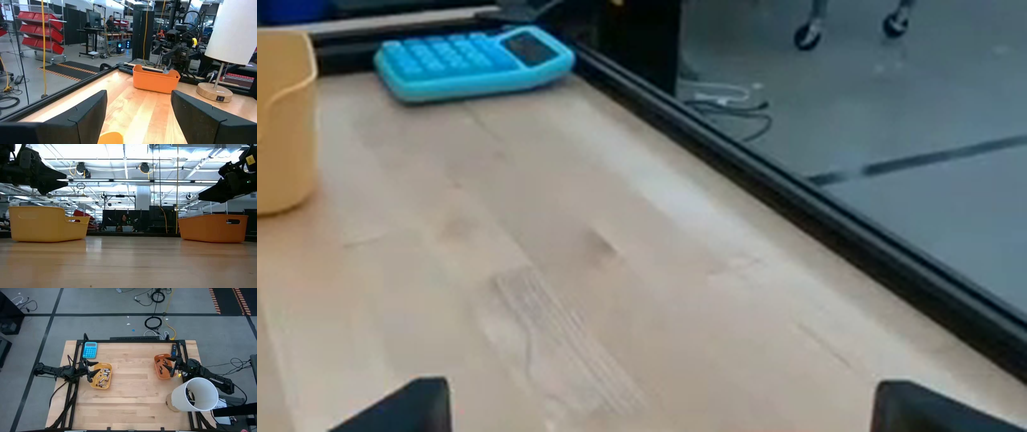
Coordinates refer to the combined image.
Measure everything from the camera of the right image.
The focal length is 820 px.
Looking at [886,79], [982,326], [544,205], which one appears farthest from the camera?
[886,79]

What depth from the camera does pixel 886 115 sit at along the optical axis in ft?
10.758

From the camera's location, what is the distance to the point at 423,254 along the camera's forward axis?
1.482 ft

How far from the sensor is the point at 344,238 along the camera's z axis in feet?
1.526

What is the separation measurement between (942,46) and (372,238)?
4116 mm

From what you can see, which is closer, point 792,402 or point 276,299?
point 792,402

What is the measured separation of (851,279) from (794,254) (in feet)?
0.115

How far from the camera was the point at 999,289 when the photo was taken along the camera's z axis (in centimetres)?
216.0

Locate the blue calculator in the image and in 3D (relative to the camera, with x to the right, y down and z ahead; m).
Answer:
[471,56], at (-0.149, -0.137, 0.711)

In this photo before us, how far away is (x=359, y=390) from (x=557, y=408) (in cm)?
8.8

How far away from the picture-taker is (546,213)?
0.502 metres

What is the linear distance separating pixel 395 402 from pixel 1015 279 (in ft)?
7.728

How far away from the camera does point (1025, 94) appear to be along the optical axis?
353.9cm

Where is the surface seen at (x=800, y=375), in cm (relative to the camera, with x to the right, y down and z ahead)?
(7.2, 7.4, 37.9)

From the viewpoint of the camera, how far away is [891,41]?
13.864 ft

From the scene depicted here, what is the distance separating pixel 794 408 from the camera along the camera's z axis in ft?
1.174

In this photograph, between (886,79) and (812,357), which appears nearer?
(812,357)

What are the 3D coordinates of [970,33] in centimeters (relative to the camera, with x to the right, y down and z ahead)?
(166.3, -92.2, 435.4)
